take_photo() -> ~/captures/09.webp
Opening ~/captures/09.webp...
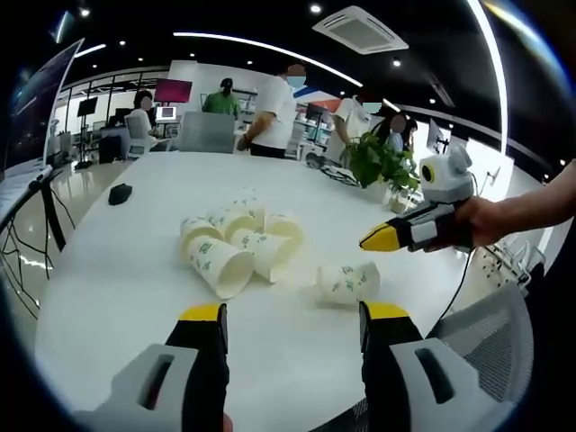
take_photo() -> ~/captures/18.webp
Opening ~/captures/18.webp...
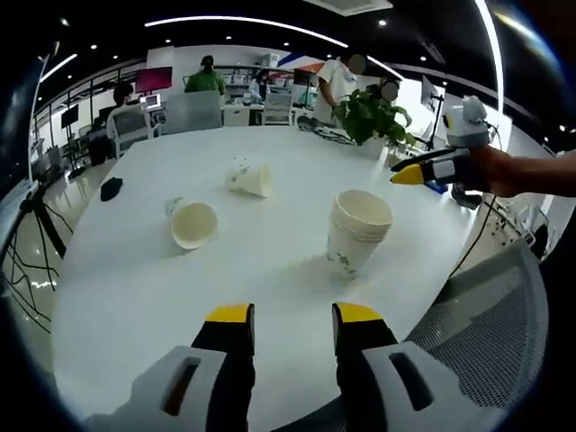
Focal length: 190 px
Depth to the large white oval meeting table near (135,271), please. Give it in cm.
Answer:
The camera is 19.9 centimeters from the large white oval meeting table near (135,271).
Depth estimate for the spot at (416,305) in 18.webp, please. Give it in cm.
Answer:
Close to 21.6 centimeters.
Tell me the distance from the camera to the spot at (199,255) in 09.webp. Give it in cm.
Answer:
It's about 22.9 centimeters away.
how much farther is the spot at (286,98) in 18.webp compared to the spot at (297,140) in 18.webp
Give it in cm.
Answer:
Roughly 188.7 centimeters farther from the camera.
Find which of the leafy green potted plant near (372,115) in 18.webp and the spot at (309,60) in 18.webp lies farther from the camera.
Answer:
The spot at (309,60) in 18.webp.
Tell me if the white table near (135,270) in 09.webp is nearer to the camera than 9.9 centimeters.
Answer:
No.
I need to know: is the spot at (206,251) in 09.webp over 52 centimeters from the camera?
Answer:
No.
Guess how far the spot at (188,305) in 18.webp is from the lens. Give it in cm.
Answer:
18.6 centimeters, roughly.
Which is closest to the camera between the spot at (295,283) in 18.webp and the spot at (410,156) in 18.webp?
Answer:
The spot at (295,283) in 18.webp is closest.
